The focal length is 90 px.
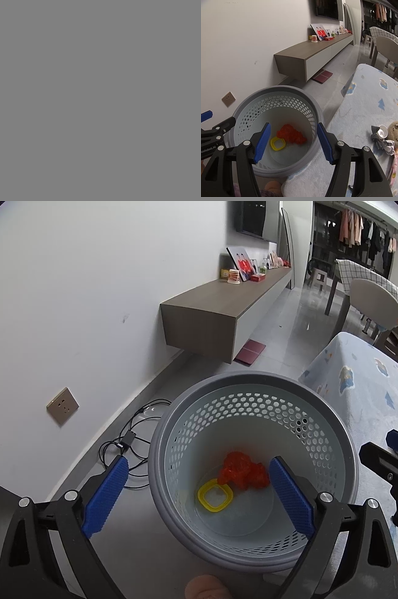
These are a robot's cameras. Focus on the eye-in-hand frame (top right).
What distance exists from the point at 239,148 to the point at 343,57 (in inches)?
73.25

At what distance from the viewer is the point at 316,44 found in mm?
832

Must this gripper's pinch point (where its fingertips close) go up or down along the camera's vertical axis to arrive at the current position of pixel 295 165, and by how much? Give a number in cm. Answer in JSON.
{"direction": "down", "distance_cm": 7.8}

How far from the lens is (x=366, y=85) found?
29.8cm

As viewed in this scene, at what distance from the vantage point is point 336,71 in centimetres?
114.9

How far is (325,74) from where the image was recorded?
1090mm

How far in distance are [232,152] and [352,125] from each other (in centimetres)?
24.4

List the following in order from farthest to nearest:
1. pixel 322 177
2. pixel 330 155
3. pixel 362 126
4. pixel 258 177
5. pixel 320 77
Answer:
pixel 320 77, pixel 258 177, pixel 362 126, pixel 322 177, pixel 330 155

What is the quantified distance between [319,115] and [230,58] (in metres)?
0.63

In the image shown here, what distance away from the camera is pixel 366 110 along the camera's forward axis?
0.743 feet

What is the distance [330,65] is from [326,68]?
127 mm

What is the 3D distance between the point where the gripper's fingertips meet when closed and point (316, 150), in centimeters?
8.1

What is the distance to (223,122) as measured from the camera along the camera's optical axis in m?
0.11

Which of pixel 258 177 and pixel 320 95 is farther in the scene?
pixel 320 95

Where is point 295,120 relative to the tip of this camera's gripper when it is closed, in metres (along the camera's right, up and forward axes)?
(-0.010, -0.047, 0.241)

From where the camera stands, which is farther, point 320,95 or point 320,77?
point 320,77

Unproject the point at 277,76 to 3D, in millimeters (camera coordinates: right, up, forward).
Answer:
(-210, 215, 877)

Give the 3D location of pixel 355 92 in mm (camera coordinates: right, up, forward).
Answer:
(189, 21, 276)

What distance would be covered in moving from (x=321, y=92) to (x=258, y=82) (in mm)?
595

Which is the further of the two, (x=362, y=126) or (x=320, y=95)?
(x=320, y=95)

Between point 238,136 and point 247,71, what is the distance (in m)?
0.54

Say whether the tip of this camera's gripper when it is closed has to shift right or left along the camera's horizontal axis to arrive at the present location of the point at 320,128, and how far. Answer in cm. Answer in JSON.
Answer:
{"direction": "right", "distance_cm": 3.2}

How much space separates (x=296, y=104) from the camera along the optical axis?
1.032ft

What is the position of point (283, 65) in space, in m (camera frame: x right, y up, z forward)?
(-0.138, 0.283, 0.762)

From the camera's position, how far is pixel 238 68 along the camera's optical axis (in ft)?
1.73

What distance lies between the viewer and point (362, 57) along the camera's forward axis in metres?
1.62

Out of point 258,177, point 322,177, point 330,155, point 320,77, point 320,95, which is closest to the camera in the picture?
point 330,155
